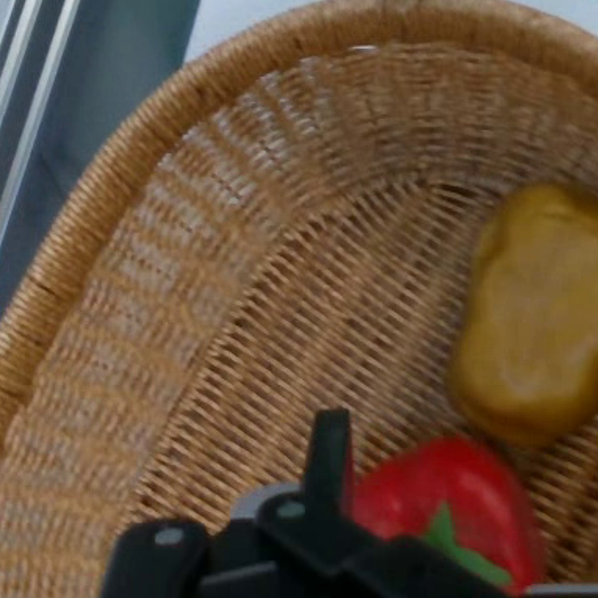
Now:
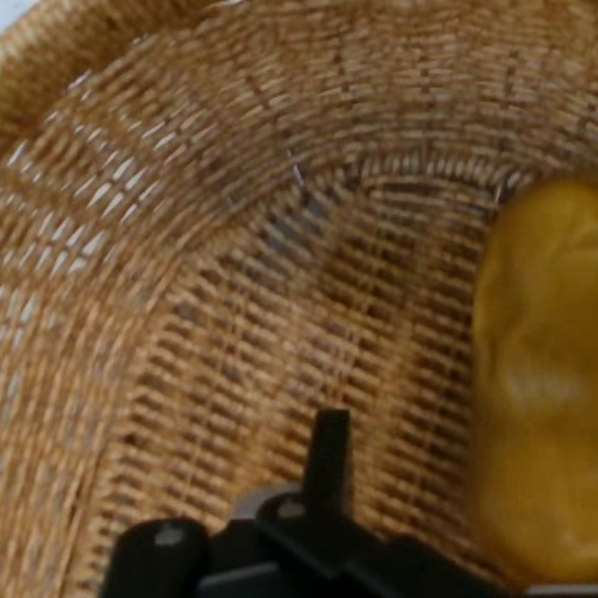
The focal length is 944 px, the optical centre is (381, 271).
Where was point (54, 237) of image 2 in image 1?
[223, 177]
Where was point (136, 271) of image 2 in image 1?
[268, 213]
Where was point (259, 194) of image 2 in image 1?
[358, 179]
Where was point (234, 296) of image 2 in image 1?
[328, 240]
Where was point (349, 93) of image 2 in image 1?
[430, 123]
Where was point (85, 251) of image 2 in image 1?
[240, 192]
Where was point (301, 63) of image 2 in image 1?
[403, 97]
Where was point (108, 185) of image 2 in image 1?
[265, 152]
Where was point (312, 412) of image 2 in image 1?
[364, 324]
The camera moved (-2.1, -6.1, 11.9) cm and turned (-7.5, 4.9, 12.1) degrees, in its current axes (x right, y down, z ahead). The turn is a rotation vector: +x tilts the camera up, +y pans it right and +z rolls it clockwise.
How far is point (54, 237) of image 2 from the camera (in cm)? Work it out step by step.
Same point in image 1: (223, 177)
Lens distortion: small
Corrected for the turn = (223, 177) rotated by (7.5, -4.9, -12.1) degrees = (105, 93)
Parallax in y = 93 - 237 = -144 px
Pixels from centre = 93 - 271 = -178 px
Depth = (focal length · move down - pixels from centre · move ahead) / parallax = (944 · (-6.1) - (-178) · 11.9) / (-144) = (-5758.4 - (-2118.2)) / (-144) = -3640.2 / (-144) = 25.3 cm
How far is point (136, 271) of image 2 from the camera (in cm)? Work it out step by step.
Same point in image 1: (268, 213)
Lens distortion: small
Corrected for the turn = (268, 213) rotated by (7.5, -4.9, -12.1) degrees = (160, 121)
Parallax in y = 121 - 271 = -150 px
Pixels from centre = 121 - 271 = -150 px
Depth = (focal length · move down - pixels from centre · move ahead) / parallax = (944 · (-6.1) - (-150) · 11.9) / (-150) = (-5758.4 - (-1785)) / (-150) = -3973.4 / (-150) = 26.5 cm
